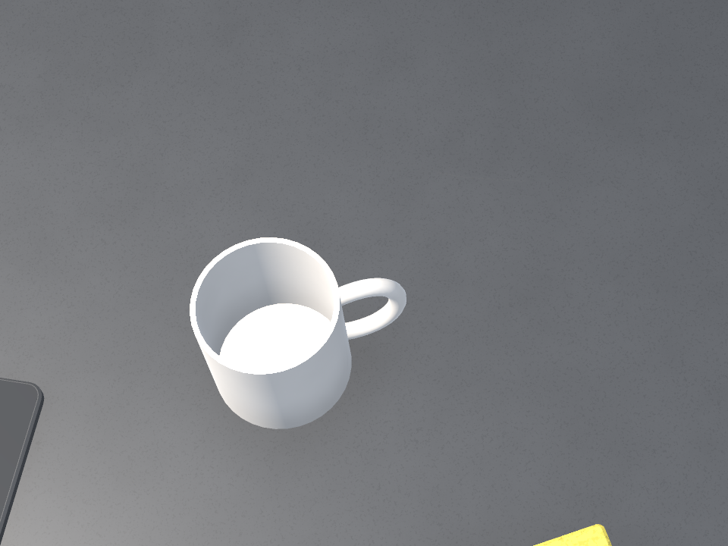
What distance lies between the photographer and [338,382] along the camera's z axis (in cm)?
80.1

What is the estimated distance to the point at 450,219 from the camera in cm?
86.5

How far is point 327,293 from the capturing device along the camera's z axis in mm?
794

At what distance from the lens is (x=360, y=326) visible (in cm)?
81.1

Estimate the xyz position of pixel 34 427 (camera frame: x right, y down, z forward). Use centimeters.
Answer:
(-19.0, 8.9, 81.8)

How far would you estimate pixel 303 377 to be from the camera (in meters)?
0.756

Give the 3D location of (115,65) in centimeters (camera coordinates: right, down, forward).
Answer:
(-16.3, -13.6, 93.3)

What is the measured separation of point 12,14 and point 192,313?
0.316m

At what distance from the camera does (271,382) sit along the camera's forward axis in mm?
749

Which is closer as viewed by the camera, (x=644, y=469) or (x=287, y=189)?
(x=644, y=469)

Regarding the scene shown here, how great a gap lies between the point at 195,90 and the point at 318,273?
0.200 metres

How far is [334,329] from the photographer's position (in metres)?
0.750

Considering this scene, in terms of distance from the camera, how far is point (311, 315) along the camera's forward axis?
838 mm

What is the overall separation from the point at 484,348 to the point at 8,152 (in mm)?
331

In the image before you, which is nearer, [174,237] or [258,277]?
[258,277]

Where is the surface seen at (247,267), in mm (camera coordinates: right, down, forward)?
(-65, -3, 794)

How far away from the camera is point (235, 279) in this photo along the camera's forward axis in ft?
2.620

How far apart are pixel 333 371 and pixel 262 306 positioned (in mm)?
82

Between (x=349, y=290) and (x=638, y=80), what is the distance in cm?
26.1

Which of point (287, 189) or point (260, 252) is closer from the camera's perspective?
point (260, 252)

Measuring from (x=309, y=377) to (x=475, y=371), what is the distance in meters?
0.110
